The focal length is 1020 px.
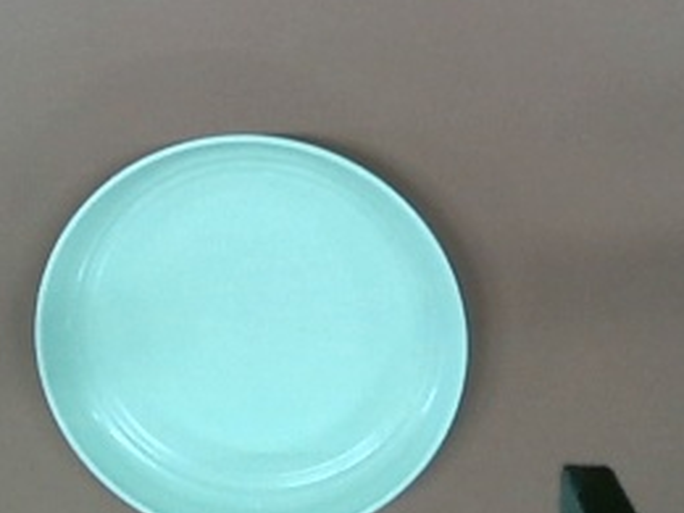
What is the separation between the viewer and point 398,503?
519 mm

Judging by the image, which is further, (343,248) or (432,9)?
(343,248)

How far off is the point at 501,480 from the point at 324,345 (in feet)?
0.358

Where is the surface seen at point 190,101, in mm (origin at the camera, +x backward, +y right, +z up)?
(-463, -70, 72)

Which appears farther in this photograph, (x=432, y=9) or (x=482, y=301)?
(x=482, y=301)

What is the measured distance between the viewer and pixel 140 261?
48.5 centimetres

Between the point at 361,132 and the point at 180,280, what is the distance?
11.1cm

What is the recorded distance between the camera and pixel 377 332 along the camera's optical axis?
0.489 meters

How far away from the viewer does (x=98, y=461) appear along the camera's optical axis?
50.1cm

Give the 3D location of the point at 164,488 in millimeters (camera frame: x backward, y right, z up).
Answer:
(-511, -86, -110)

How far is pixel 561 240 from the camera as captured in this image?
18.63 inches

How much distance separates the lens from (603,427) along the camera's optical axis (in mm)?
500

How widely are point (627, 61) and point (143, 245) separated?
23.8 cm

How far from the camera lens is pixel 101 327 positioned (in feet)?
1.625

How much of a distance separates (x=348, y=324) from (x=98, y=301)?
0.119 metres

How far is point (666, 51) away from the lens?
44.4cm

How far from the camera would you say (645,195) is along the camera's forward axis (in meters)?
0.464

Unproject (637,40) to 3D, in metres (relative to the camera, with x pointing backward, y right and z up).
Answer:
(-0.443, 0.131, 0.096)

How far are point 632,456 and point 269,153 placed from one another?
0.745 ft

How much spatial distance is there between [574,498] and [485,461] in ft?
1.228
